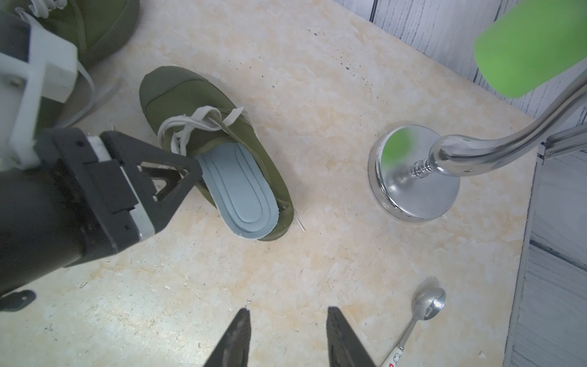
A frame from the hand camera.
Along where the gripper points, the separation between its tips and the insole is 13 cm.
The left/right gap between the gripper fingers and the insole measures 5 cm left.
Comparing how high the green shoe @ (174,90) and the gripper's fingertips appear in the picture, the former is higher.
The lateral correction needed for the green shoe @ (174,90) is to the left.
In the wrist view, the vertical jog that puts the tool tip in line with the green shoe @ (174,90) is 8 cm up.
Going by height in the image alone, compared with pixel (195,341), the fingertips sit higher.
